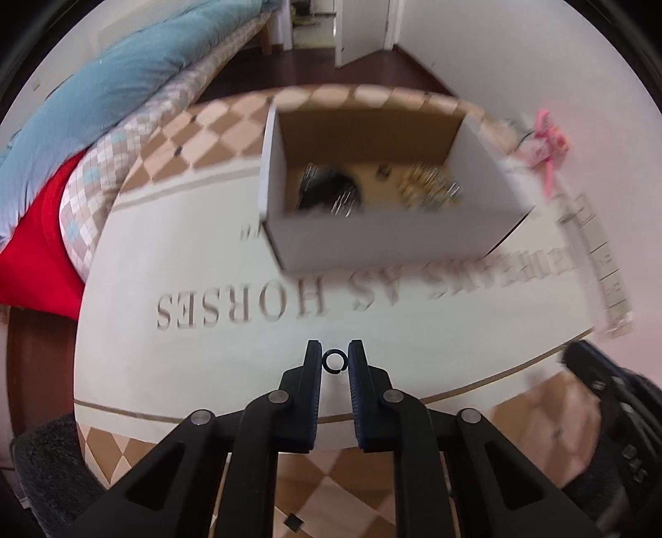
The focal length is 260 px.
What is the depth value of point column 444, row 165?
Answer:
237 mm
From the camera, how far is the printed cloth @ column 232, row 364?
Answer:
163 mm
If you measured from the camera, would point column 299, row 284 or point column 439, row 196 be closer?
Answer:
point column 299, row 284
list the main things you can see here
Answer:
There's a table with a printed cover, an open box with small items in it, a black ring in the gripper, bedding, a pink item, a white strip by the wall and a door.
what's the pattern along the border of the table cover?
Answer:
brown and cream diamond checks
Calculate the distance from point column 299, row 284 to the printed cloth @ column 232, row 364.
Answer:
78 mm
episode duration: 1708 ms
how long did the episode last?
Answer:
The episode lasted 1708 ms.
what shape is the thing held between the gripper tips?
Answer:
It's a small round ring.
